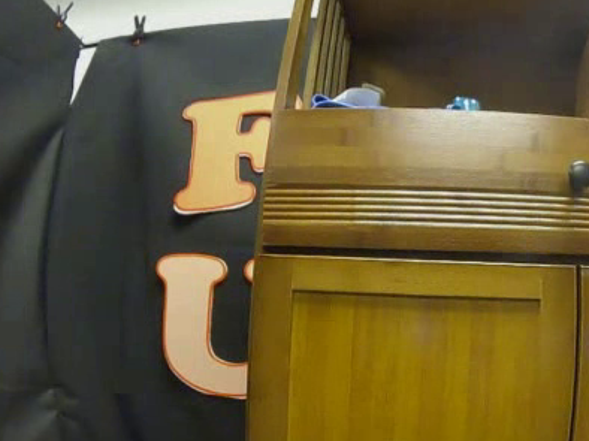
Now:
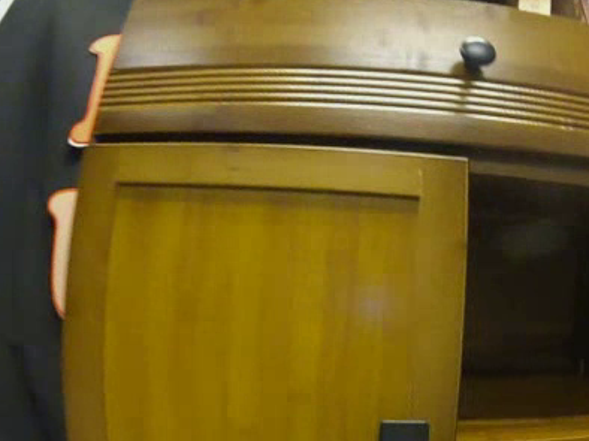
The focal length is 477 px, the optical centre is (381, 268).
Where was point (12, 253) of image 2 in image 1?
[117, 309]
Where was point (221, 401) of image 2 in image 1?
out of view
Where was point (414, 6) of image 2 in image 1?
[521, 127]
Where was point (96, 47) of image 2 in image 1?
[189, 113]
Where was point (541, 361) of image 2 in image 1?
out of view
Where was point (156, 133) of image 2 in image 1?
[322, 247]
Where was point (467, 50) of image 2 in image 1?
[572, 171]
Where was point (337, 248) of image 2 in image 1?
[479, 343]
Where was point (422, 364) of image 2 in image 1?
[541, 426]
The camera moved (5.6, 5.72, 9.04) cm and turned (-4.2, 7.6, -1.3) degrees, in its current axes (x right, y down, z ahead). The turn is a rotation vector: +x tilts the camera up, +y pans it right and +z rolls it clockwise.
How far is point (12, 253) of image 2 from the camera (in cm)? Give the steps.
Same point in image 1: (117, 309)
Lens distortion: too large to triangulate
Depth by eye ≈ 75.8 cm
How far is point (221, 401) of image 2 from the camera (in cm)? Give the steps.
Same point in image 1: out of view, so can't triangulate
Depth by eye ≈ 29.5 cm
